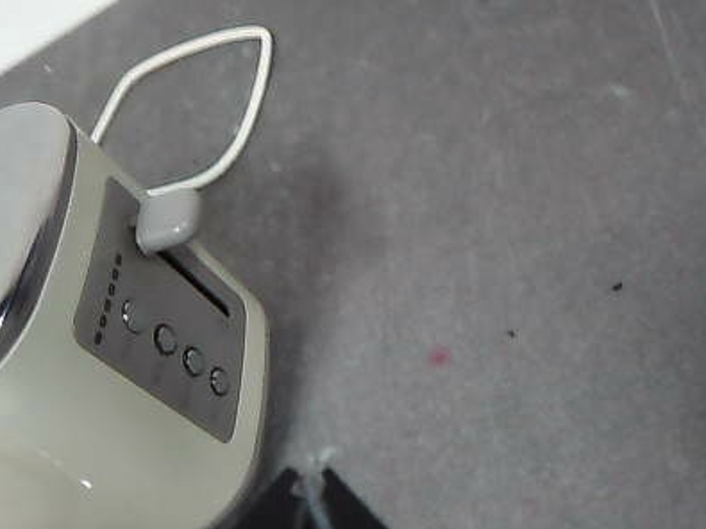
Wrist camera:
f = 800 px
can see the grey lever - yep
